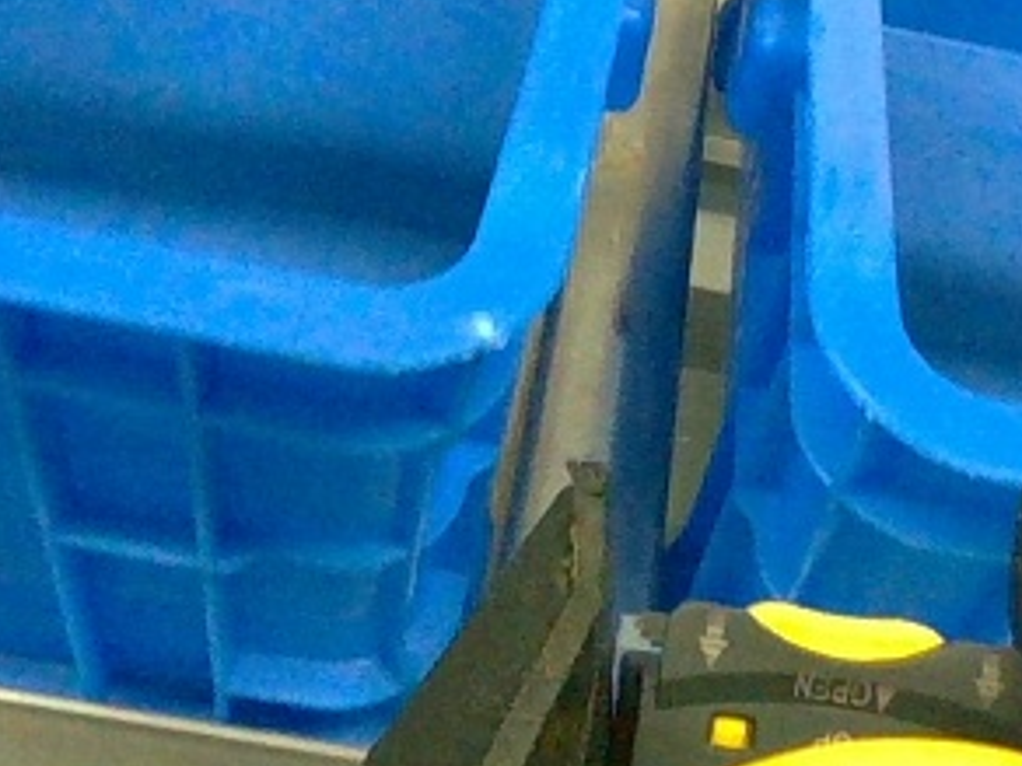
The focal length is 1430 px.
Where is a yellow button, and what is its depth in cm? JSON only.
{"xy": [824, 634], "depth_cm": 9.6}
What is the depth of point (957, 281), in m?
0.470
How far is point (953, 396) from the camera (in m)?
0.213
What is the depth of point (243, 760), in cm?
29.7
